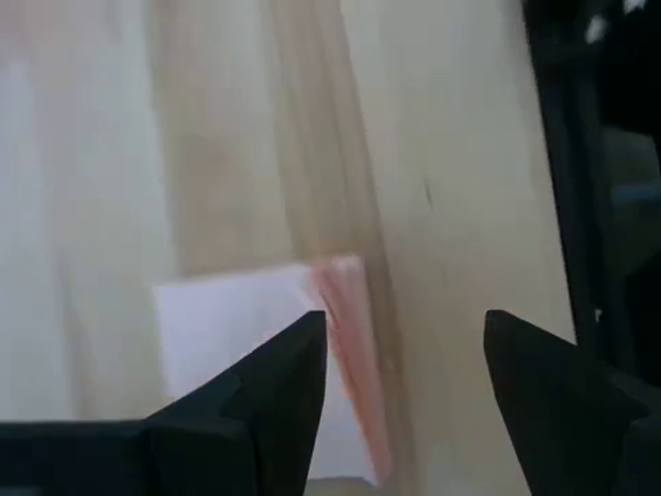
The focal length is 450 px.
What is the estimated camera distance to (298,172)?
0.169 m

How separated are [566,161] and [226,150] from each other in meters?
0.127

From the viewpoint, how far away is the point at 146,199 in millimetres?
175

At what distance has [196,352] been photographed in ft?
0.558

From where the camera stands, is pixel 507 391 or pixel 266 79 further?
pixel 266 79

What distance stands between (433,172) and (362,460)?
4.32 inches

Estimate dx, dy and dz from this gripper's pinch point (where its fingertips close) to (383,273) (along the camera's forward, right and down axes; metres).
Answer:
(0.056, 0.001, -0.010)

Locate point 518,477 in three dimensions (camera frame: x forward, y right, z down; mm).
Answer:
(157, 69, 84)

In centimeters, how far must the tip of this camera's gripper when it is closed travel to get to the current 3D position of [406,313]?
5.6

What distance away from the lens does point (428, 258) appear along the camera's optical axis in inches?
6.40

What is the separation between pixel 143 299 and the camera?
0.570 ft

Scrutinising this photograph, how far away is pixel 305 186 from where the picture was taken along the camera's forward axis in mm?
168

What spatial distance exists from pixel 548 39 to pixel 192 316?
168 mm

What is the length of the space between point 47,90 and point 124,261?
73 millimetres

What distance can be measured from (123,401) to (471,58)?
184 millimetres

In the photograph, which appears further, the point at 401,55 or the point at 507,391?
the point at 401,55

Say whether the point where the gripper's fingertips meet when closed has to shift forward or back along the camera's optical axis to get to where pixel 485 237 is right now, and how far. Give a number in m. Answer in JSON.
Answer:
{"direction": "forward", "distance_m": 0.052}

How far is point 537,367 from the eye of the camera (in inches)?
2.96

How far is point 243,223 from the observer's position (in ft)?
0.559

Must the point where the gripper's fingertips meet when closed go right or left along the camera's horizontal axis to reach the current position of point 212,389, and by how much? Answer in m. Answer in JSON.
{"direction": "left", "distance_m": 0.037}

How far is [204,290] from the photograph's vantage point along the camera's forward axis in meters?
0.171

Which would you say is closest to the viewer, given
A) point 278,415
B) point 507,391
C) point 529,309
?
point 278,415

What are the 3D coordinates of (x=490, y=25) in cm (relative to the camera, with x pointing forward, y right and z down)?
(16.2, 6.0, -8.4)

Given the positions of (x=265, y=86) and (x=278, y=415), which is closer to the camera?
(x=278, y=415)

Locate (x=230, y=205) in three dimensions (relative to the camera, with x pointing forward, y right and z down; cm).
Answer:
(17.1, -3.7, -1.6)

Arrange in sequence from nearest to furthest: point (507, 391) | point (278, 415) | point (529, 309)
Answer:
point (278, 415), point (507, 391), point (529, 309)

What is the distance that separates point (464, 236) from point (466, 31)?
77mm
